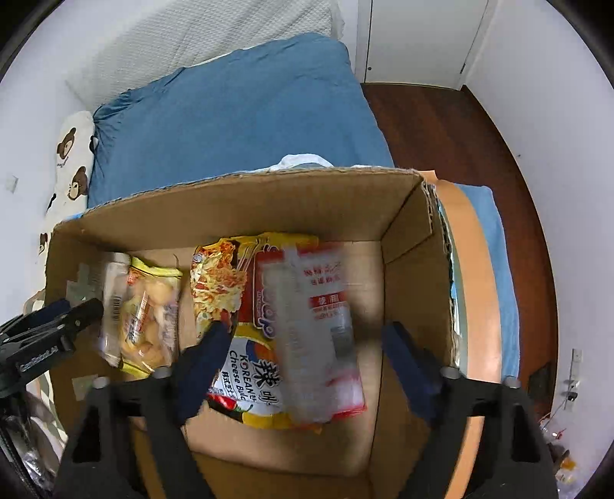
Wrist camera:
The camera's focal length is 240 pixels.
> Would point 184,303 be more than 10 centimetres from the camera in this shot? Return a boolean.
True
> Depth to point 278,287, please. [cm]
Around 16.4 centimetres
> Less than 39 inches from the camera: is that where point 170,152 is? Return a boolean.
True
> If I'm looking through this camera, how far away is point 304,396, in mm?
Around 150 millimetres
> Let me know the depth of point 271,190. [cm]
Around 12.0 centimetres
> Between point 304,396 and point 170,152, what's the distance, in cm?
Around 75.2 centimetres
